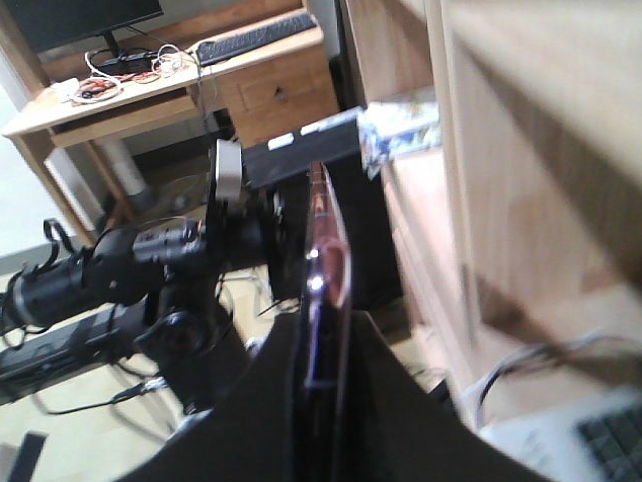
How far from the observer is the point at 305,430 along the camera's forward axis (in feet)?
0.27

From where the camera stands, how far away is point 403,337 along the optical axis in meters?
1.53

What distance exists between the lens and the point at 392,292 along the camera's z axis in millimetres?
1605

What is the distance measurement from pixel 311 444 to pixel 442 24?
1.181 ft

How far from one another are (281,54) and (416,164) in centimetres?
115.5

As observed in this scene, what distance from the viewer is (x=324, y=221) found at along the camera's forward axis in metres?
0.12

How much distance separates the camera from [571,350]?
497 millimetres

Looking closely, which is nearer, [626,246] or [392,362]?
[392,362]

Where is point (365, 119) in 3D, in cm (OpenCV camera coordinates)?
(8.7, -23.8, 97.4)

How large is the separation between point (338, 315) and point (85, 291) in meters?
0.43

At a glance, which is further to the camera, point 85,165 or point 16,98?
point 85,165

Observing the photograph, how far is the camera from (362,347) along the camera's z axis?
0.320ft

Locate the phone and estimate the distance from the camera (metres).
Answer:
(326, 272), 0.104 metres

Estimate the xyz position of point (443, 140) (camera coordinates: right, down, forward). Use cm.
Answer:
(10.9, -9.0, 44.6)

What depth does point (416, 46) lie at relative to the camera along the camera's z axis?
0.96 metres

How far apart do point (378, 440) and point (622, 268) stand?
0.55 m

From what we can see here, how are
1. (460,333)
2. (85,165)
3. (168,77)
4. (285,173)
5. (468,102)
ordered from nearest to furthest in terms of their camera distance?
(468,102)
(460,333)
(285,173)
(168,77)
(85,165)

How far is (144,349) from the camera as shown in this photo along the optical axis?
48.2 centimetres
